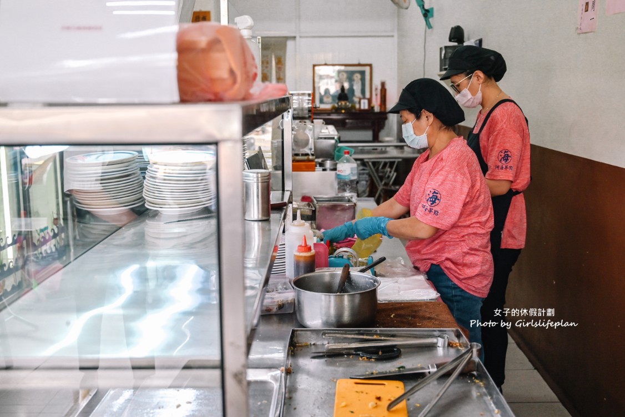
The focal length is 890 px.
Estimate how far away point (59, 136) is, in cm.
152.8
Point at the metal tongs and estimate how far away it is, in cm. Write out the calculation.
Pixel: (388, 342)
Edges: (326, 344), (449, 338)
Size in pixels = √((449 − 326)² + (344 − 338)²) = 123 px
Physical size ≈ 33.1 cm
Distance from the camera = focal length × physical size ÷ size in pixels = 890 × 33.1 ÷ 123 = 239.5 cm
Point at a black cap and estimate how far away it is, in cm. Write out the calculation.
Pixel: (430, 100)
Edges: (401, 91), (464, 112)
Size in pixels = √((464 − 401)² + (112 − 91)²) = 66 px
Physical size ≈ 23.3 cm
Distance from the camera = focal length × physical size ÷ size in pixels = 890 × 23.3 ÷ 66 = 314.2 cm
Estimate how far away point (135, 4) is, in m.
1.546
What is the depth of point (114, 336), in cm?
185.7
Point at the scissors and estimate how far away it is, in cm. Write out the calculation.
Pixel: (362, 353)
Edges: (311, 356), (401, 352)
Size in pixels = √((401 − 311)² + (356 − 352)²) = 90 px
Physical size ≈ 23.9 cm
Distance from the camera = focal length × physical size ÷ size in pixels = 890 × 23.9 ÷ 90 = 236.3 cm
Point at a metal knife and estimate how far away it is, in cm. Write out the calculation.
Pixel: (397, 372)
Edges: (349, 377), (436, 368)
Size in pixels = √((436 − 349)² + (377 − 368)²) = 87 px
Physical size ≈ 21.9 cm
Distance from the camera = focal length × physical size ÷ size in pixels = 890 × 21.9 ÷ 87 = 224.0 cm
